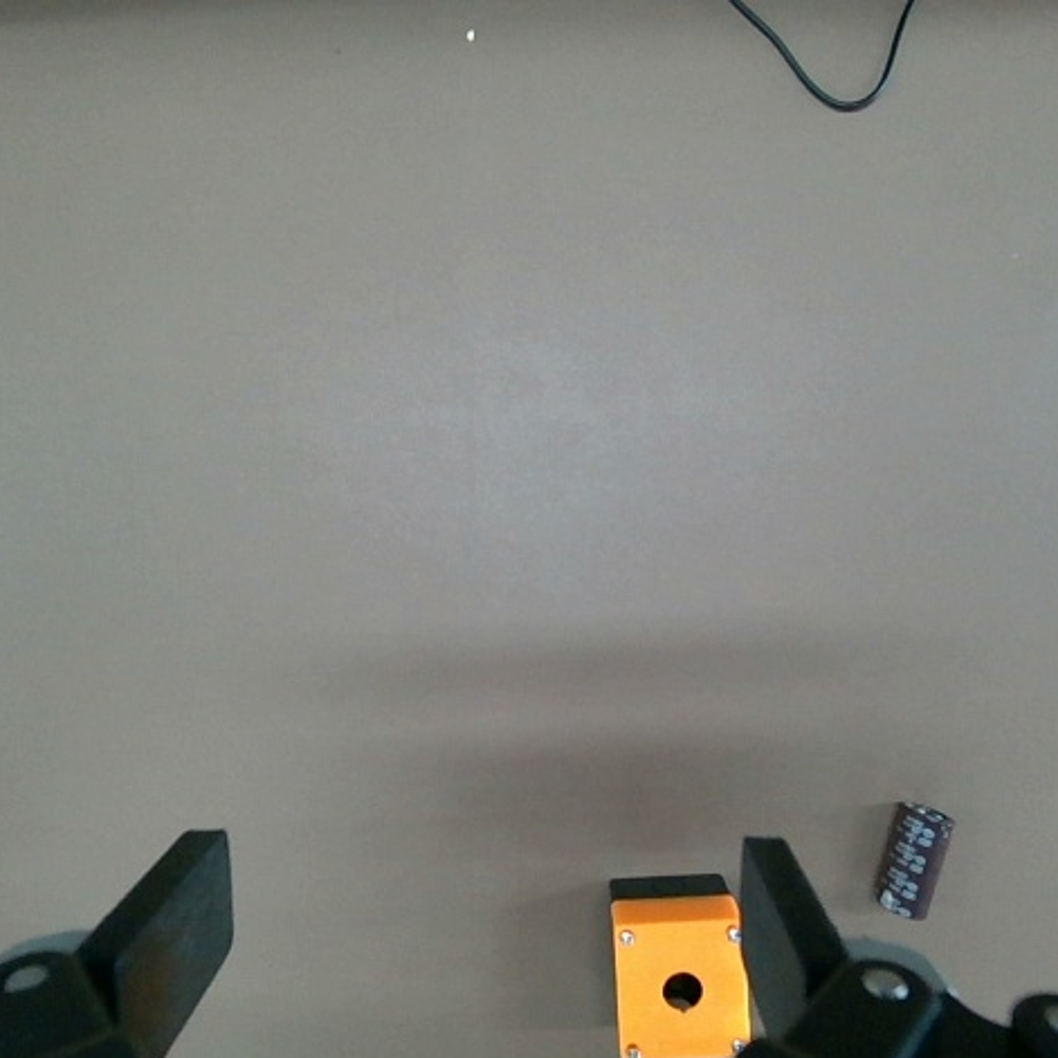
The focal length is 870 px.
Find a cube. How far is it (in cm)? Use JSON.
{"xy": [677, 980], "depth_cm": 49.4}
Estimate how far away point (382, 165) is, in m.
0.523
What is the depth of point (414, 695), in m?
0.535
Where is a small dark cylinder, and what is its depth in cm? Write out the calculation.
Pixel: (917, 859)
Edges: (895, 912), (928, 807)
Size in the image = √((928 - 895)² + (912 - 807)²) = 110 px
Physical size ≈ 6.5 cm
Depth = focal length · physical size / size in the image = 870 · 6.5 / 110 = 51.4 cm
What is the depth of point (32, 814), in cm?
54.1
